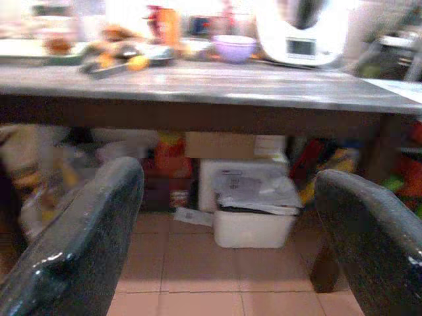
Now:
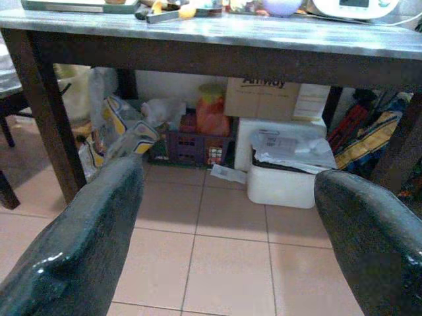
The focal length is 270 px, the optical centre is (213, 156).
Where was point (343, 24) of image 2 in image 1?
[294, 71]
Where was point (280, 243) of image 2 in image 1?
[253, 291]
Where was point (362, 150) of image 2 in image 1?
hidden
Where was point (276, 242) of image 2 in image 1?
[249, 291]
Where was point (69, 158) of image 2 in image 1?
[8, 224]
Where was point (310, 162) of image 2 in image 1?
[275, 202]
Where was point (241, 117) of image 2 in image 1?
[202, 158]
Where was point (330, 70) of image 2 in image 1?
[285, 121]
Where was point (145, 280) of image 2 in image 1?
out of view
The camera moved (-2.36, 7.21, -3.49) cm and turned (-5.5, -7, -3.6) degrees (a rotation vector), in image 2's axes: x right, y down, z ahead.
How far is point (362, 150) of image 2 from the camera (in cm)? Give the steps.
In image 1: hidden, so can't triangulate
Depth ≈ 103.1 cm
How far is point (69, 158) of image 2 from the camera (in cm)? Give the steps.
In image 1: (8, 224)
Lens distortion: small
With the camera's turn undone = (8, 224) rotated by (5.5, 7, 3.6) degrees = (56, 182)
Parallax in y = 182 - 158 = 24 px
Pixels from centre = 182 - 156 = 26 px
Depth = (focal length * move down - pixels from centre * move ahead) / parallax = (270 * 7.21 - 26 * (-3.49)) / 24 = (1946.7 - (-90.74)) / 24 = 2037.44 / 24 = 84.9 cm
